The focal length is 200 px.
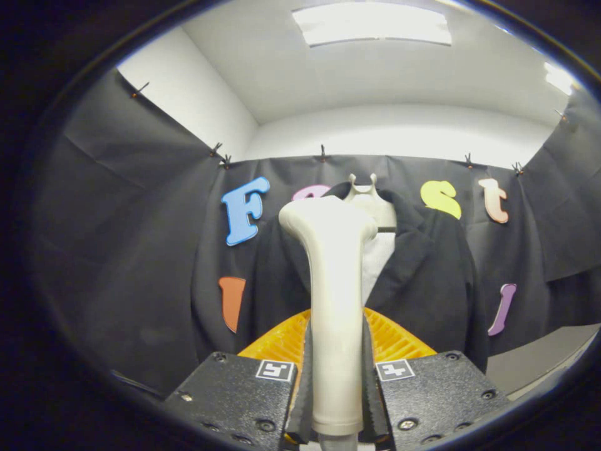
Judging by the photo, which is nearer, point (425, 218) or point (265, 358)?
point (265, 358)

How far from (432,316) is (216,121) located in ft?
6.66

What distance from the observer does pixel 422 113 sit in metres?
1.22

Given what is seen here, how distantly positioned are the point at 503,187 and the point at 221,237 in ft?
4.88

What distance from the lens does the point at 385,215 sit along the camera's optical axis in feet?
1.12

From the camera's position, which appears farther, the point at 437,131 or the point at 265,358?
the point at 437,131

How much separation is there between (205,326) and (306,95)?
2185mm

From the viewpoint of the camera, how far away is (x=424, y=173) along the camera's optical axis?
81.9cm

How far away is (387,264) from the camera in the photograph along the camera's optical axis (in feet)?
0.92

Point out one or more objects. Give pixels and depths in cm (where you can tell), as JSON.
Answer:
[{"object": "pale garment steamer", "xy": [333, 300], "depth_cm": 11.3}, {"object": "dark jacket", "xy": [435, 276], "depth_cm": 24.5}, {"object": "ribbed orange tray", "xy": [394, 341], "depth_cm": 8.1}, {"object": "white inner panel", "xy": [380, 260], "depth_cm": 29.4}, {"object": "pale hanger", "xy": [373, 194]}]

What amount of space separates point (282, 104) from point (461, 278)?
7.284ft

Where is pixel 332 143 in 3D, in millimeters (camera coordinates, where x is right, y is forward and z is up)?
(219, 1405, 720)

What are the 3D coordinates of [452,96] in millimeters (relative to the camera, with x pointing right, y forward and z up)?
(1328, 1083, 1455)

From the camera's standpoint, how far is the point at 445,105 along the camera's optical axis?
47.05 inches

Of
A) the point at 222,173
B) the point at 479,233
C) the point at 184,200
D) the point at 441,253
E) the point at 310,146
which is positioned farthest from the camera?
the point at 310,146

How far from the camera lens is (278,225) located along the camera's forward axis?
380 mm

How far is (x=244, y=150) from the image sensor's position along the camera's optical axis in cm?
189.1

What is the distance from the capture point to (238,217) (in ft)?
2.93
